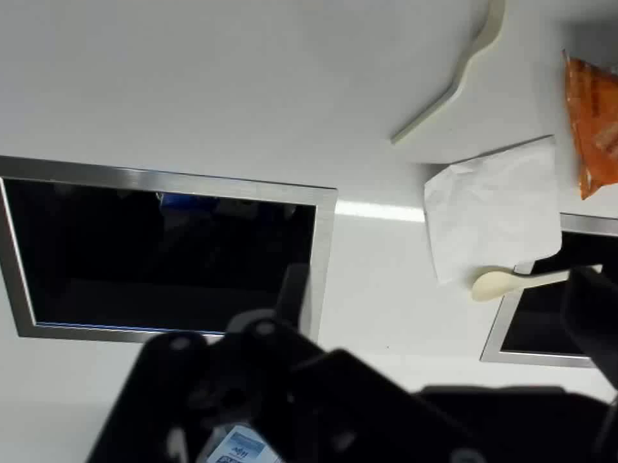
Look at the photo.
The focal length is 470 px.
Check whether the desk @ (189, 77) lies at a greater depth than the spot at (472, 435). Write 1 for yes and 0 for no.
1
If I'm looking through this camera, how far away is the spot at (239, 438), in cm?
Somewhere near 53.7 centimetres.
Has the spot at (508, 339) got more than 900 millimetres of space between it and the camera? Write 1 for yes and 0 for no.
0
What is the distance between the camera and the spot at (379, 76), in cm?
Roughly 36.3 centimetres from the viewpoint.
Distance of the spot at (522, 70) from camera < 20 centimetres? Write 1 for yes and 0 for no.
0
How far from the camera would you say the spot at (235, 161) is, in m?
Close to 0.400 metres.
